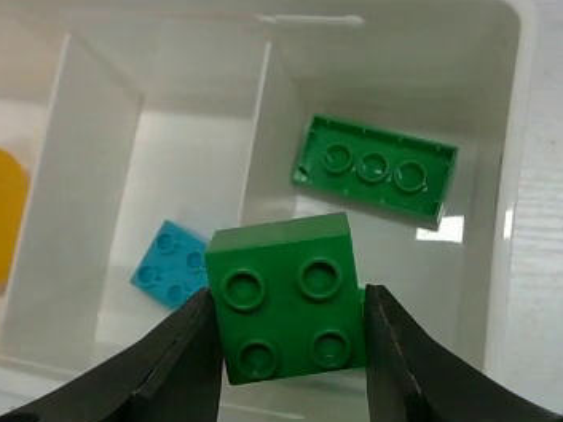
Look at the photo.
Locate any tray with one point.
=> (493, 250)
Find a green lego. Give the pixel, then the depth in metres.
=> (284, 295), 0.135 metres
